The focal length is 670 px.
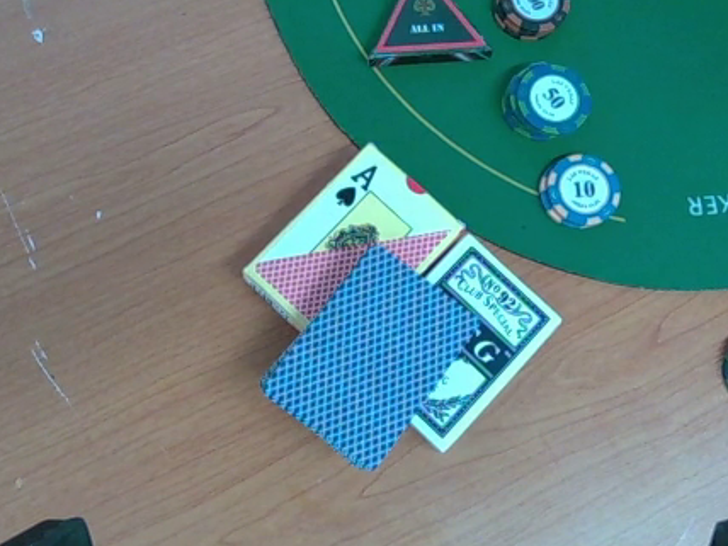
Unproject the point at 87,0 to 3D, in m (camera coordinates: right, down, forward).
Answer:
(-0.150, -0.147, 0.378)

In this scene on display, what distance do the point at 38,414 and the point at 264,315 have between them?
0.118 m

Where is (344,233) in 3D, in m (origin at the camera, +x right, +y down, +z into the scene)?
(-0.009, -0.019, 0.330)

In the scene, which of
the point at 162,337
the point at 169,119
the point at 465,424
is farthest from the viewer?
the point at 169,119

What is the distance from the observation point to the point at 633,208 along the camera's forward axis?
14.13 inches

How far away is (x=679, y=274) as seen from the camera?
351 mm

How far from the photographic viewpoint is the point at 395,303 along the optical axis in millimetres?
304

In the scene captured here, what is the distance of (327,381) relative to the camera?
29.5cm

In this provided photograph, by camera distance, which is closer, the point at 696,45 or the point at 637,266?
the point at 637,266

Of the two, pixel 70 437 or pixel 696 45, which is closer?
pixel 70 437

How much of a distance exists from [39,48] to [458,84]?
225mm

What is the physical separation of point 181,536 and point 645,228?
28.6 cm

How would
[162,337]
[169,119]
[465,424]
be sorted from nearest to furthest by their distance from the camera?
1. [465,424]
2. [162,337]
3. [169,119]

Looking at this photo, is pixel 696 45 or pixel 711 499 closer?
pixel 711 499

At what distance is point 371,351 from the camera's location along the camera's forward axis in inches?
11.76

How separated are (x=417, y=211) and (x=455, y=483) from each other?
0.136 m

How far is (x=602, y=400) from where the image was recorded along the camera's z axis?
33.5 centimetres

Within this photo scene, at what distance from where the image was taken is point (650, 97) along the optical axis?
0.376m

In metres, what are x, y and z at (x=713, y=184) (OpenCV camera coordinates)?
(0.195, -0.049, 0.365)

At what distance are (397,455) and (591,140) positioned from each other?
201mm

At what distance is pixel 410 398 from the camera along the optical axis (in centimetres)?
29.5

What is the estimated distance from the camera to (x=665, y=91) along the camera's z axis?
0.377 meters

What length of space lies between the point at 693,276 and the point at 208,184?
263 millimetres
